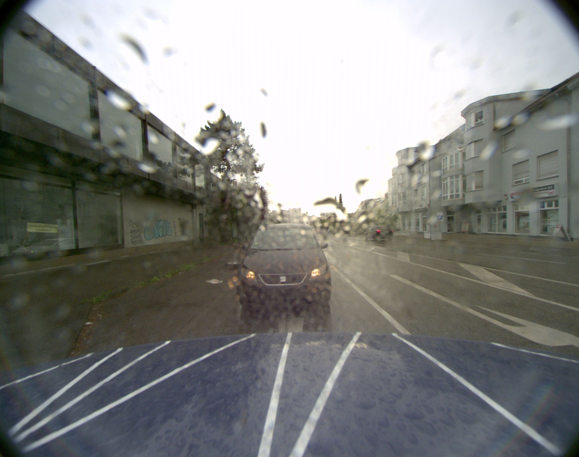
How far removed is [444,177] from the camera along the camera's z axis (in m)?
22.1

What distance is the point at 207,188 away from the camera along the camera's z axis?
56.1 ft

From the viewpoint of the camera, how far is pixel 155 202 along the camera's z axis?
12472 millimetres

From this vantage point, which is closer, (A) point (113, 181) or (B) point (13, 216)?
(B) point (13, 216)

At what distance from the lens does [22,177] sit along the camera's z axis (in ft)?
25.0

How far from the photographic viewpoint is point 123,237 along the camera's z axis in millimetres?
10042

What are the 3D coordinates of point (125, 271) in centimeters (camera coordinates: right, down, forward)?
(-610, 149, 751)

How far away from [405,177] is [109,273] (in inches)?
1382

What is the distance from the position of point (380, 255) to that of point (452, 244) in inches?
337

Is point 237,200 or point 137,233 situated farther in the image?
point 237,200

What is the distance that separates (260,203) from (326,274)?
2839cm

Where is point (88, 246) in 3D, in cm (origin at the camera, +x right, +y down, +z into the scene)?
(-989, 75, 994)

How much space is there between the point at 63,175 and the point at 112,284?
4106 millimetres

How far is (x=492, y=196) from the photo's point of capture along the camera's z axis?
17667mm

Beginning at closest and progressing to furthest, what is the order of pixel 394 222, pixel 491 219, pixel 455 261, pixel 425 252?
pixel 455 261 → pixel 425 252 → pixel 491 219 → pixel 394 222

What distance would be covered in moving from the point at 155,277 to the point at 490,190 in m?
25.0

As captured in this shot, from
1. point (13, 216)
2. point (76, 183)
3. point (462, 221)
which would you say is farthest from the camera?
point (462, 221)

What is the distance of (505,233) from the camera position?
17.5m

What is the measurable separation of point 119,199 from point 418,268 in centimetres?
1352

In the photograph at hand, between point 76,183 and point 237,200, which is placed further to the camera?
point 237,200

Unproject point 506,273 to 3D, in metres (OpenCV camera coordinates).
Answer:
(6.87, 1.36, 6.47)

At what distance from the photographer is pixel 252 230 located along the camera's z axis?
28.9m

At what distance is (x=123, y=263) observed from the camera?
8812 millimetres
